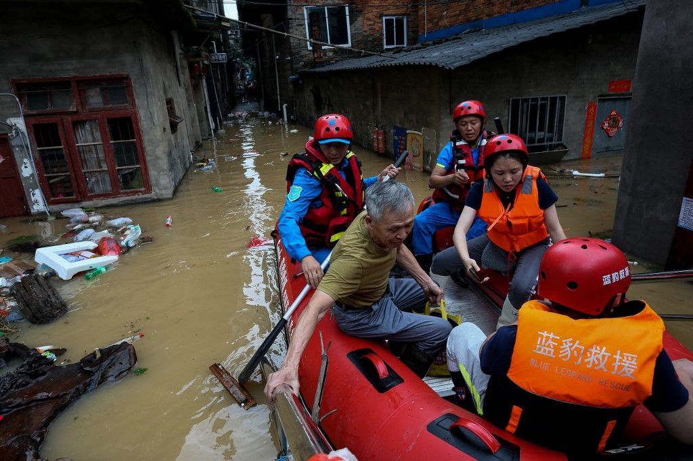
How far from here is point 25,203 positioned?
8.41 meters

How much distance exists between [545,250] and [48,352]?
4.63m

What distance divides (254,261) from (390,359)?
412cm

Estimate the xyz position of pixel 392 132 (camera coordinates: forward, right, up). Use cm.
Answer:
(1243, 135, 292)

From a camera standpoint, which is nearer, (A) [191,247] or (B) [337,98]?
(A) [191,247]

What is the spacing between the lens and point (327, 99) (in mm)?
18312

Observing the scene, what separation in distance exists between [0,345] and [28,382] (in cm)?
81

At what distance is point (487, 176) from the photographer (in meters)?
3.14

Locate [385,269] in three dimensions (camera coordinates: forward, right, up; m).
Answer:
(2.46, 0.23, -0.23)

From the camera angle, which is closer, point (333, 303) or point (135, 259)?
point (333, 303)

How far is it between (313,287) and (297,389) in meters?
1.11

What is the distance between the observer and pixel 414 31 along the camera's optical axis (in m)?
19.9

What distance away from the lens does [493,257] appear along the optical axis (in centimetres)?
327

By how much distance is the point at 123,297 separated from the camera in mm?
5270

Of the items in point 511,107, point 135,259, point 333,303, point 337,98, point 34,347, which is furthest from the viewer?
point 337,98

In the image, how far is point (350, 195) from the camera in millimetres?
3576

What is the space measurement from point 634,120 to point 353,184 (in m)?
3.85

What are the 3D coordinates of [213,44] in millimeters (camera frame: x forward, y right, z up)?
(21922, -6949, 9707)

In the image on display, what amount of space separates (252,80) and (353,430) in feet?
252

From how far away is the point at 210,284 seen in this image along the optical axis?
553cm

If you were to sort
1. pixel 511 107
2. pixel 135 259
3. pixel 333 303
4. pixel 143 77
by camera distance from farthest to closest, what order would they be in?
pixel 511 107, pixel 143 77, pixel 135 259, pixel 333 303

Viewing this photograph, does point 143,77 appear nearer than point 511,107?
Yes

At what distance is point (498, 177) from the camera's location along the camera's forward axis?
2.96 meters
